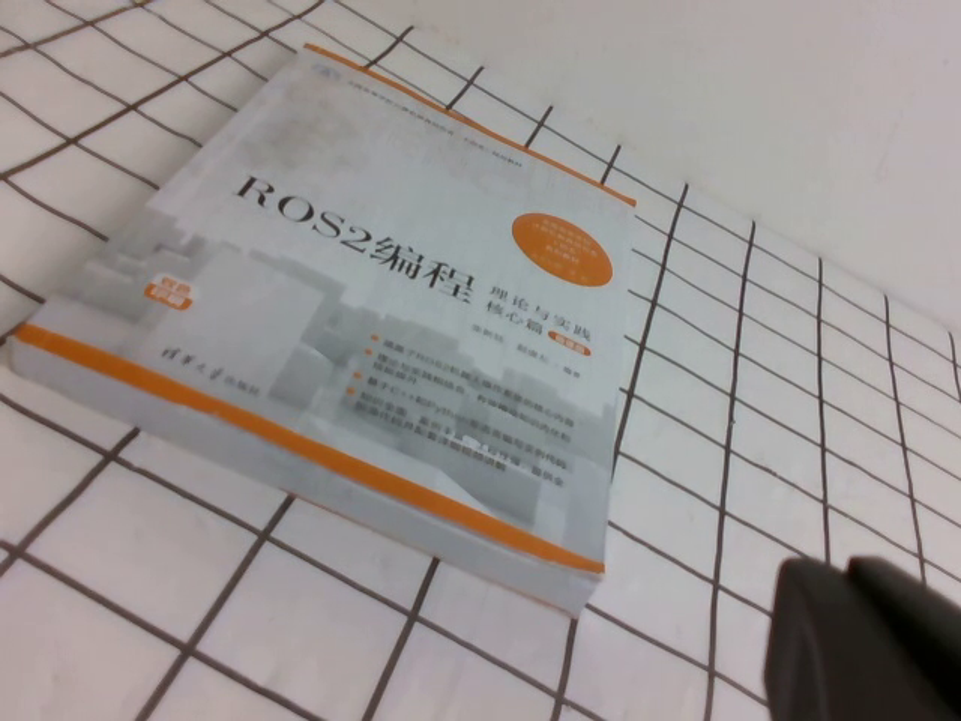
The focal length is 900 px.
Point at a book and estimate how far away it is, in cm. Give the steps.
Position in the image: (362, 307)
Opposite edges: (149, 203), (616, 405)
Span in the image = sqrt((616 - 149)^2 + (405 - 203)^2) = 509 px
True span ≈ 18.7 cm
Depth = focal length * true span / span in the image = 900 * 18.7 / 509 = 33.1 cm
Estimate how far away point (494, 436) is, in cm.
30.8
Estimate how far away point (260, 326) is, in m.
0.299
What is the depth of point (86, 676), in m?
0.215
